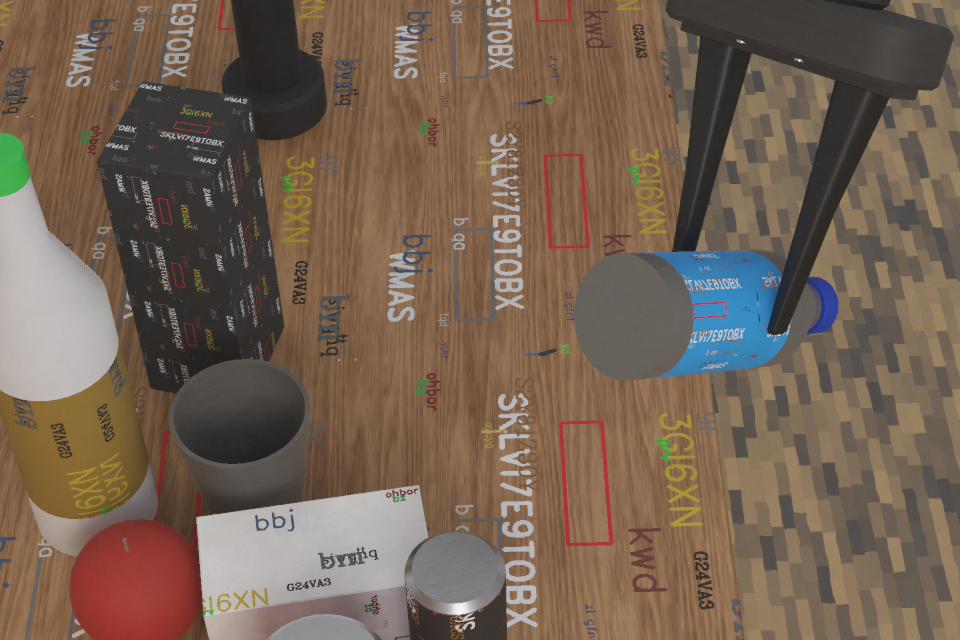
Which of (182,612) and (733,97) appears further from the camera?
(182,612)

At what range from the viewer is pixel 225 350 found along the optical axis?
115.5 centimetres

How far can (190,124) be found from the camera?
107.3 cm

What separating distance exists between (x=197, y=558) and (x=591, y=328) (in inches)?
12.93

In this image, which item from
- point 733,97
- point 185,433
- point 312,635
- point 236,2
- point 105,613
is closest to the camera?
point 733,97

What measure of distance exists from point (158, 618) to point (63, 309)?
0.187 m

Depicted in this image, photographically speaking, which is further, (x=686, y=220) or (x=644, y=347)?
(x=686, y=220)

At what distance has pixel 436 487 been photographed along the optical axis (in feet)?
3.760

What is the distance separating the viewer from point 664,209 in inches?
51.66

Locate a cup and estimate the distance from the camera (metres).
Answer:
[243,431], 1.136 metres

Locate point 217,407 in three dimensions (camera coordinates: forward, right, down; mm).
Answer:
(1116, -162, 54)

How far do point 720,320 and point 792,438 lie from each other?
4.170 feet

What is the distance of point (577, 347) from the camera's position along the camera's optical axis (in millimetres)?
1224

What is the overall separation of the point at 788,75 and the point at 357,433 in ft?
4.889

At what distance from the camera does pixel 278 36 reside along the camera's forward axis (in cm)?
131.7

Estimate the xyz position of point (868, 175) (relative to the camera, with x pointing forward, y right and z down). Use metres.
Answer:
(2.376, 0.510, -0.190)

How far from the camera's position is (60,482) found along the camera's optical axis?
1059 mm

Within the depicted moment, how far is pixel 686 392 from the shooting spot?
47.05 inches
